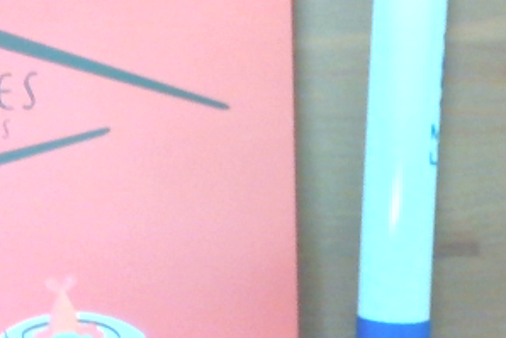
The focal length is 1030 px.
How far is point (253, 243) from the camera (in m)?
0.21
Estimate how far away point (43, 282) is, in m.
0.21
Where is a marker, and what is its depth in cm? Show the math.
Pixel: (408, 177)
Edge pixels: (365, 166), (438, 170)
Apparent size = sqrt((438 - 365)**2 + (170 - 166)**2) = 73 px
Real size ~ 1.5 cm
Distance = focal length * real size / apparent size = 1030 * 1.5 / 73 = 21.2 cm
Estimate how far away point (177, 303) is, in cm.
20.5
